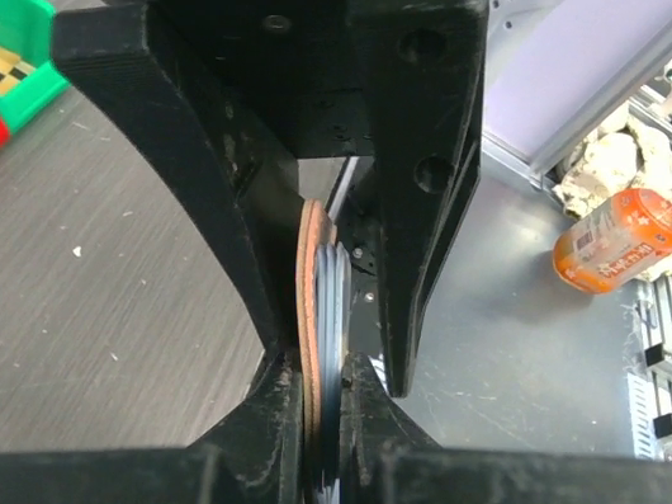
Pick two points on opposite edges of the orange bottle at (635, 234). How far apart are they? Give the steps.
Real span ≈ 10.3 cm
Endpoints: (612, 197), (654, 264)
Span in pixels = √((654 − 612)² + (264 − 197)²) = 79 px
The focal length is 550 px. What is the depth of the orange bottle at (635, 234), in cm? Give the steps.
Distance = focal length × real span / span in pixels = 550 × 10.3 / 79 = 71.7 cm
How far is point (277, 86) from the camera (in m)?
0.13
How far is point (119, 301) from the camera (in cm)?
48.2
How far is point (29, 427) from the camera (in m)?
0.40
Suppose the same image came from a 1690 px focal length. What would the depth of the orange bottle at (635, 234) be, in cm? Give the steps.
Distance = focal length × real span / span in pixels = 1690 × 10.3 / 79 = 220.3 cm
